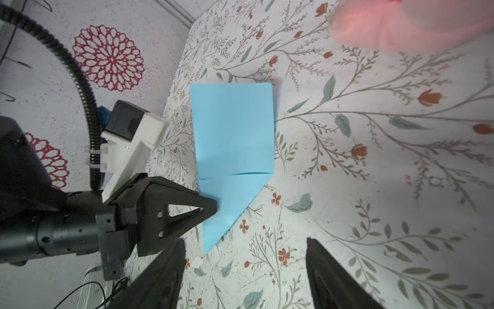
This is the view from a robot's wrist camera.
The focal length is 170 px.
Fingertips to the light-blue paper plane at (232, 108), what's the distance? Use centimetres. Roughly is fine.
Estimated at 14 centimetres.
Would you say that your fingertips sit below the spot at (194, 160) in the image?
Yes.
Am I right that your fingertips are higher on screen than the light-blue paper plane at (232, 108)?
No.
